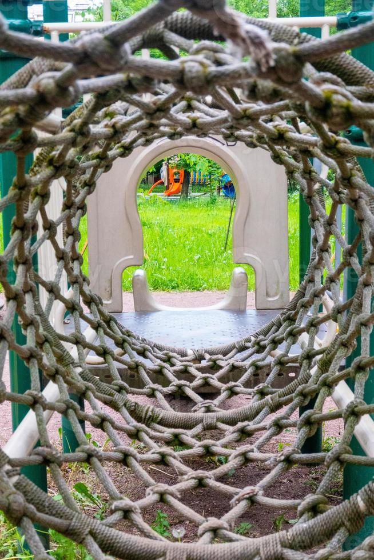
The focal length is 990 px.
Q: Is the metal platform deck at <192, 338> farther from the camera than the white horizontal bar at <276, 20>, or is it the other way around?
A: The metal platform deck is deeper.
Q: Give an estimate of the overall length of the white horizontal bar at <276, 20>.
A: Approximately 86.8 cm.
